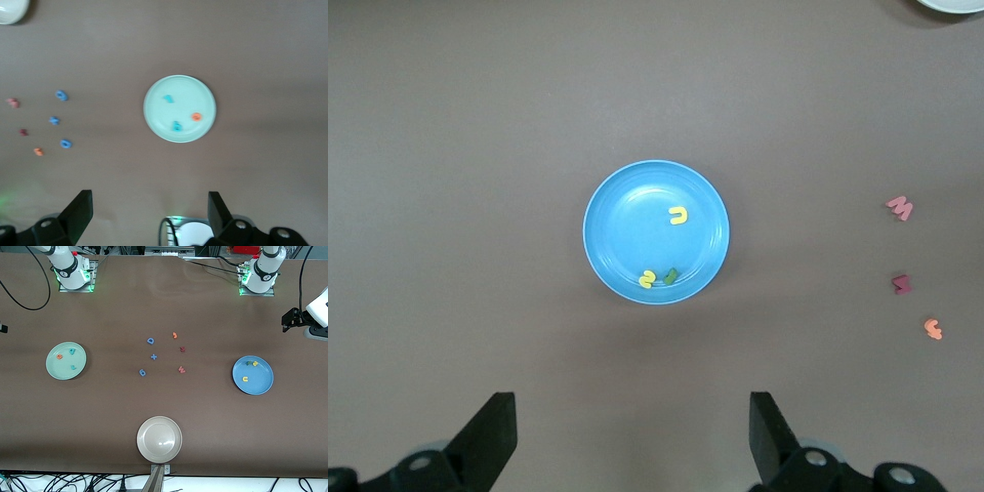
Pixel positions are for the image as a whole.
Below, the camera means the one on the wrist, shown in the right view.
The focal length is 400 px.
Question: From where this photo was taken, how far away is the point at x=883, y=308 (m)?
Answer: 0.577

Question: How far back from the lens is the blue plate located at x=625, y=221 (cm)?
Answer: 55.4

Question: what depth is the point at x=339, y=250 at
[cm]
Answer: 57.1

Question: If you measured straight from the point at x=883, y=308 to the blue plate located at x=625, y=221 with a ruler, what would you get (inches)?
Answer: 15.6

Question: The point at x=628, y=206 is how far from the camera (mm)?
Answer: 551

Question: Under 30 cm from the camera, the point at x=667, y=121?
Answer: no

